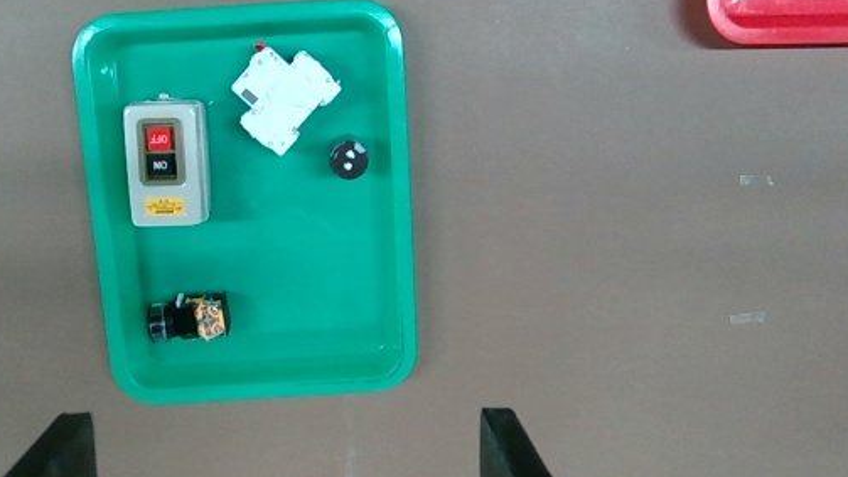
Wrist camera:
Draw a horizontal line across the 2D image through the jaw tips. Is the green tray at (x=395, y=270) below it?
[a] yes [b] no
[b]
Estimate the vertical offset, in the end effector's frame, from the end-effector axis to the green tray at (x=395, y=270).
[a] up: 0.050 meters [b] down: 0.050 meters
[b]
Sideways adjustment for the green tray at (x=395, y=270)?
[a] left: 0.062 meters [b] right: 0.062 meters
[b]
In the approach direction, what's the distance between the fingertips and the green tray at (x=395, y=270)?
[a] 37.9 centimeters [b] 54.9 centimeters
[a]
